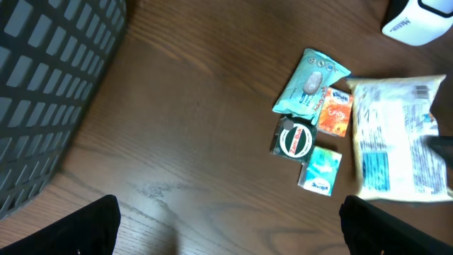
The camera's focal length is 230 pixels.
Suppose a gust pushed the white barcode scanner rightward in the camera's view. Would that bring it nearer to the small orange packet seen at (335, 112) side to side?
no

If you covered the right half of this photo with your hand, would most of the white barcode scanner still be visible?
no

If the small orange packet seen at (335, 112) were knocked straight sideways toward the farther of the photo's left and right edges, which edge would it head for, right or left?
left

